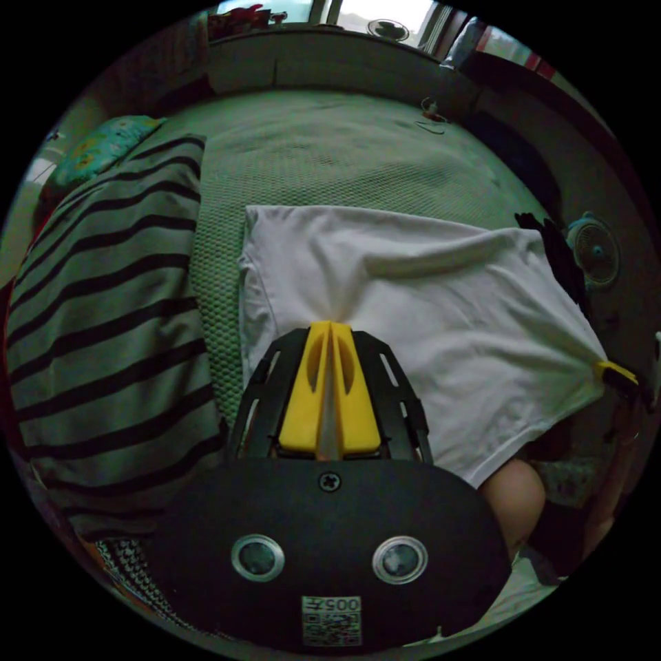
Need depth of the surface at 436,423 from the camera.
Answer: 11.5 centimeters
Need depth of the surface at 281,490 from the camera.
Answer: 4.3 centimeters
Need depth of the surface at 447,431 from the camera.
Answer: 11.1 centimeters
